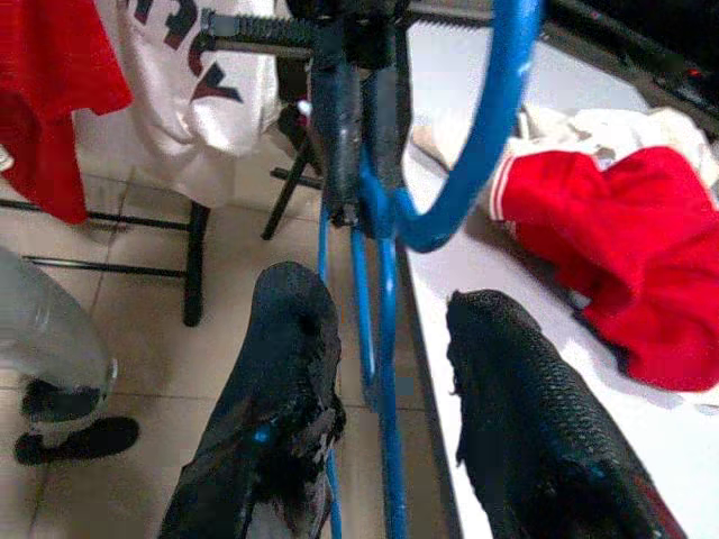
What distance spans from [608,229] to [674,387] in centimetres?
17.8

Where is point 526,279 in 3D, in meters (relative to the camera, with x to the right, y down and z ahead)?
(0.151, 0.013, 0.406)

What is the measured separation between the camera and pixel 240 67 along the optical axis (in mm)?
622

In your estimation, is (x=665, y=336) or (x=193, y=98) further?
(x=193, y=98)

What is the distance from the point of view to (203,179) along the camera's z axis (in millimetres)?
818

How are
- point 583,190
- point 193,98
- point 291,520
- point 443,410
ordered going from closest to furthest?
1. point 291,520
2. point 443,410
3. point 583,190
4. point 193,98

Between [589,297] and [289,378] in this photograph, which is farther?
[589,297]

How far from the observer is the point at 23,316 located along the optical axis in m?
0.428

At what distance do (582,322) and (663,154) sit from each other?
0.618 feet

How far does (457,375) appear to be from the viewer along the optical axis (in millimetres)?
91

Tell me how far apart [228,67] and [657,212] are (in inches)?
21.26

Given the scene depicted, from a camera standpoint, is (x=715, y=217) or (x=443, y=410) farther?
(x=715, y=217)

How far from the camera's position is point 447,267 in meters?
0.367

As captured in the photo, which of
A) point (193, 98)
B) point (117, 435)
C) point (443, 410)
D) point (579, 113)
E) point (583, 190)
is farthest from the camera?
point (117, 435)

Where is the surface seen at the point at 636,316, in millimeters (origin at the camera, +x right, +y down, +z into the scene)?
(237, 44, 383)

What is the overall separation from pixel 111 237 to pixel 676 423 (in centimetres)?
110.7

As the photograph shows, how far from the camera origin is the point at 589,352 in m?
0.391

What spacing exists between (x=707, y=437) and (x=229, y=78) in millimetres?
677

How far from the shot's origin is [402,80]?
15.5 cm

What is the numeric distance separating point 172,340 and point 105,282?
199mm

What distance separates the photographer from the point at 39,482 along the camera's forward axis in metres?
0.762

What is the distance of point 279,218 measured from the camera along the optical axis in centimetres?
116.5

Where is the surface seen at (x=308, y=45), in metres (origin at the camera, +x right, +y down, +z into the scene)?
(-0.019, -0.084, 0.173)
